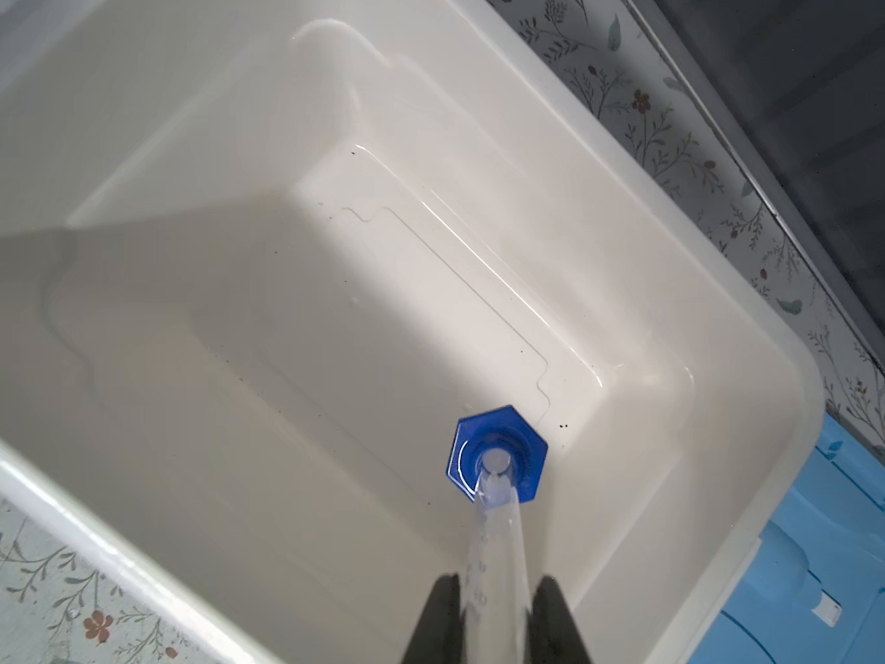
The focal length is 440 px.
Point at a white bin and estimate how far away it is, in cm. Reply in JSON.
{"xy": [275, 227], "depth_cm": 31.3}
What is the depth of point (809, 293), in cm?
40.3
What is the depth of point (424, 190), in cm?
33.0
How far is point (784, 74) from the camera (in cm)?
36.2
